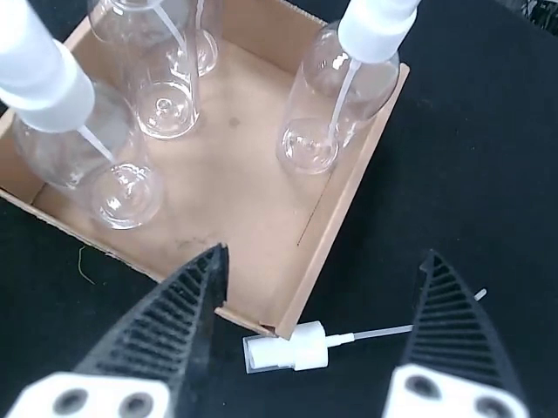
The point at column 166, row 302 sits 3.9 inches from the camera.
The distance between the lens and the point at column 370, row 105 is 6.4 inches.
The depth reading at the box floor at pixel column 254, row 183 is 9.1 inches.
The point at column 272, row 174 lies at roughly 9.2 inches from the camera.
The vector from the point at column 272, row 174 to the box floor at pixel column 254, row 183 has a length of 0.5 inches.
